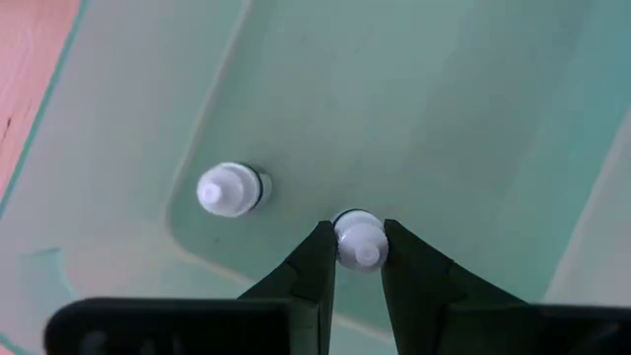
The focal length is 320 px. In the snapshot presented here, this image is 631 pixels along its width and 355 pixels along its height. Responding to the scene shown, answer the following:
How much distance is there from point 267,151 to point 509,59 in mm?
105

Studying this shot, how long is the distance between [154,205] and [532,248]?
0.156 m

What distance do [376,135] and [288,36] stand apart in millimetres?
53

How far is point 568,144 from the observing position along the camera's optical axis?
5.12 inches

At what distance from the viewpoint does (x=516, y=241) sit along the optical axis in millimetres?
131

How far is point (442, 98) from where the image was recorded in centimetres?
12.9

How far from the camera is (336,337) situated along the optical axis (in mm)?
130

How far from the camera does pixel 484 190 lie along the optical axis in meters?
0.130

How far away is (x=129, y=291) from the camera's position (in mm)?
130

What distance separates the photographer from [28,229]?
12.9cm

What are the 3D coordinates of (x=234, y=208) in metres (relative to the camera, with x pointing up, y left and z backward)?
(-0.008, 0.025, -0.094)

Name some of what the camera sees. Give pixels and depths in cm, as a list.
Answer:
- white-capped bottle (359,240): 8.9 cm

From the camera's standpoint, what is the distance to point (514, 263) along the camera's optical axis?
0.430 ft

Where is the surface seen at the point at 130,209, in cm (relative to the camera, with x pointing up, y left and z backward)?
(-1.2, 7.6, -12.9)

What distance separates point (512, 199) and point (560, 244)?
28mm
